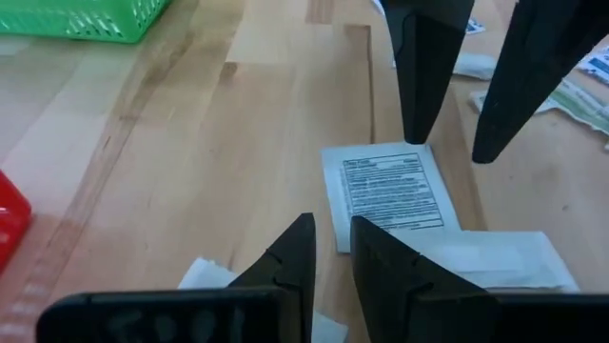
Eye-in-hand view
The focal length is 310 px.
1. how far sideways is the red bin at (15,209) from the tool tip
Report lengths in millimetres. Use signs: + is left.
122
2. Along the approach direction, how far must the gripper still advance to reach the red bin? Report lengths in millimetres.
9
